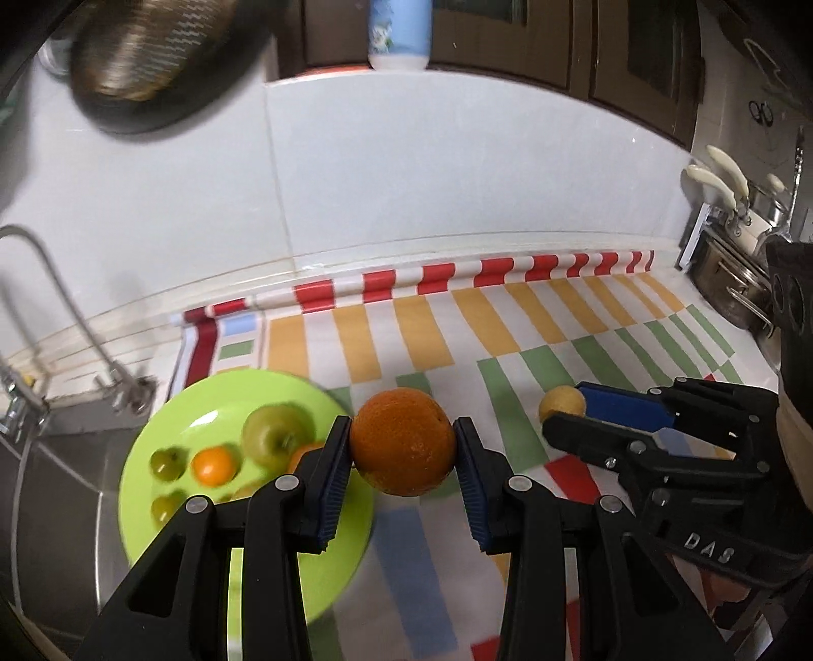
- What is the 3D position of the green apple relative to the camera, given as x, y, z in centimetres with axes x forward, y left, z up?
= (18.7, 8.4, -5.8)
